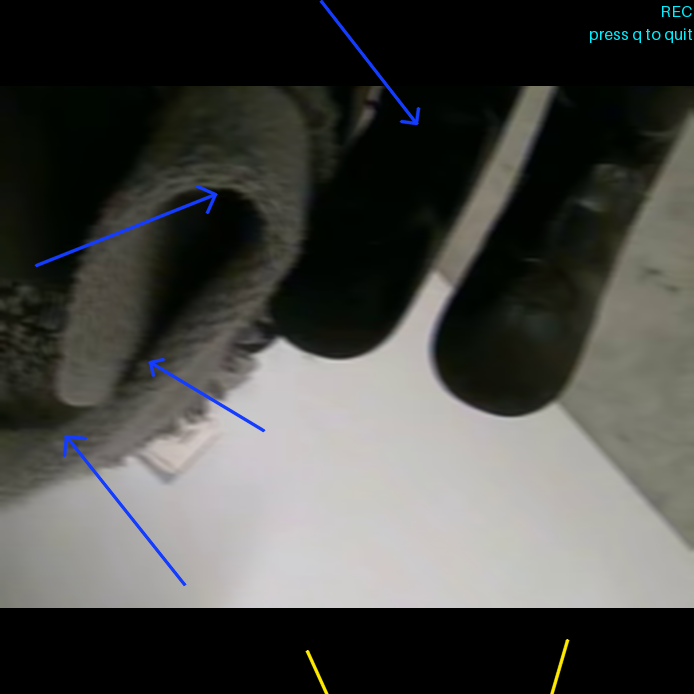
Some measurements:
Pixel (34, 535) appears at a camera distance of 24 cm.
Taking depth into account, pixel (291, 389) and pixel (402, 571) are 9 cm apart.
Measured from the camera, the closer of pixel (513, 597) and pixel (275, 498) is pixel (275, 498).
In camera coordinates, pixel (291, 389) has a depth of 41 cm.
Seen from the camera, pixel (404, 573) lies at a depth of 37 cm.
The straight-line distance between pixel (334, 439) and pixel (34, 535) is 18 cm.
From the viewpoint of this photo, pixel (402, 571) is 37 cm away.
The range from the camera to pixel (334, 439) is 40 cm.
